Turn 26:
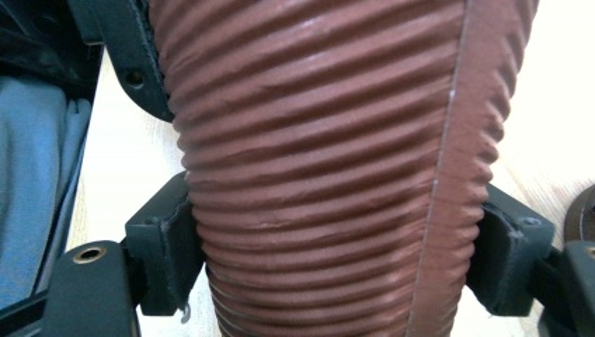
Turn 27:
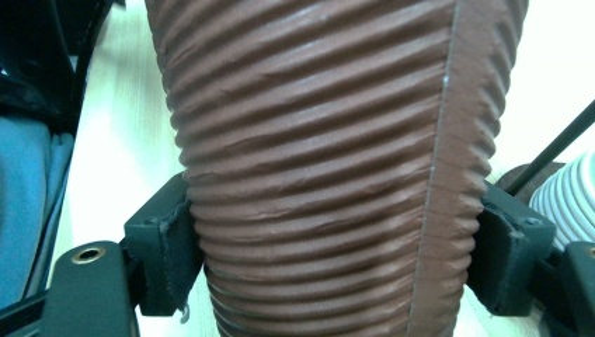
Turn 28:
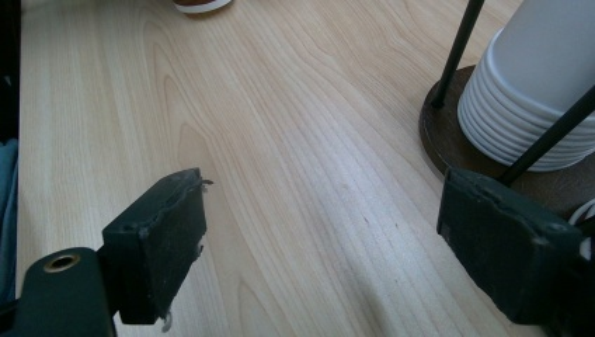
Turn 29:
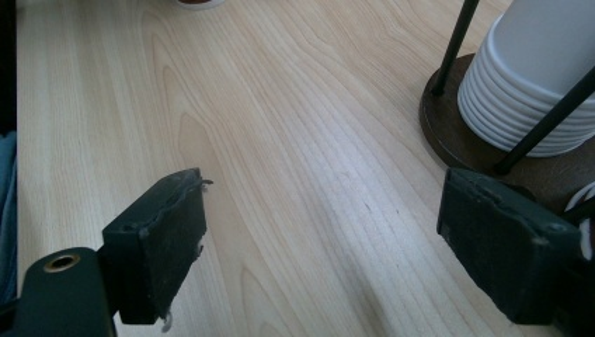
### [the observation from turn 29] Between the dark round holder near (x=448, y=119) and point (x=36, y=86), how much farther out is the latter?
7.0 cm

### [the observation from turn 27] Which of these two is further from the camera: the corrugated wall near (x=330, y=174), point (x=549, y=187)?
Point (x=549, y=187)

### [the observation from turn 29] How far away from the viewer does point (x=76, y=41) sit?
28.8 cm

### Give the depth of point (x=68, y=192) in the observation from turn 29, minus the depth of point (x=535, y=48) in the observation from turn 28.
7.6 cm

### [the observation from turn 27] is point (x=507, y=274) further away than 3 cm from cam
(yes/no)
Yes

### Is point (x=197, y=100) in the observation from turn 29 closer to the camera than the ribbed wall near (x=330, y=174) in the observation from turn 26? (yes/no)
No

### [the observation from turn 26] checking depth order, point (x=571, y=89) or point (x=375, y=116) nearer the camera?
Point (x=375, y=116)

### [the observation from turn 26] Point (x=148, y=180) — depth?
19.0 cm

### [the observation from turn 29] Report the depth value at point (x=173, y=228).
7.5 cm

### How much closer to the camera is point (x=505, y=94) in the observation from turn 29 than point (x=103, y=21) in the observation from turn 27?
15.2 cm

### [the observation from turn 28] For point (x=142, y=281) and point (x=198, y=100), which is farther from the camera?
Point (x=198, y=100)

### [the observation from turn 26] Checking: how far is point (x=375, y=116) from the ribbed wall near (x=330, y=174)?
1.2 cm

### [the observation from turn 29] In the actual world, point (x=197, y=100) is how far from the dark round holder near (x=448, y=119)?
18.1 cm

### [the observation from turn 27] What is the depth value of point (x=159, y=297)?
6.6 cm

